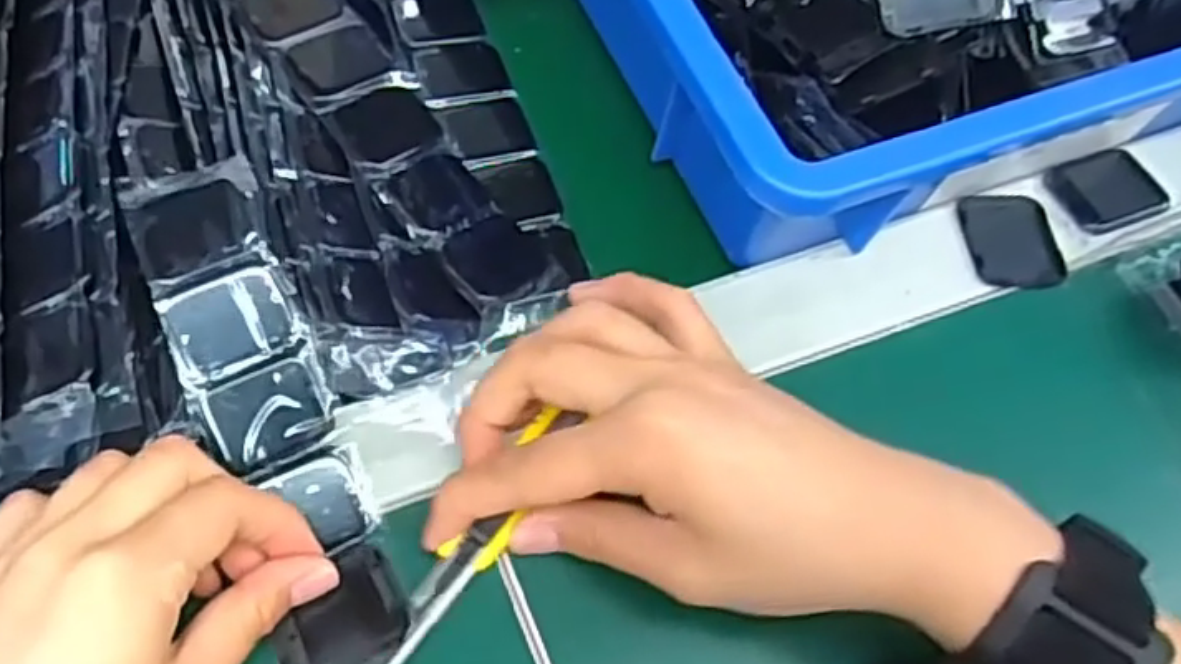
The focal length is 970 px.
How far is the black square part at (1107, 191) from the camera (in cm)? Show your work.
Edge pixels: (1045, 177), (1169, 200)
Real size ≈ 4.9 cm
Size in pixels = √((1169 − 1045)² + (200 − 177)²) = 126 px
Distance from the camera = focal length × real size ÷ size in pixels = 970 × 4.9 ÷ 126 = 37.7 cm
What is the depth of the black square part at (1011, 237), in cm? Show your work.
Edge pixels: (958, 201), (1065, 279)
Real size ≈ 5.0 cm
Size in pixels = √((1065 − 958)² + (279 − 201)²) = 132 px
Distance from the camera = focal length × real size ÷ size in pixels = 970 × 5.0 ÷ 132 = 36.7 cm
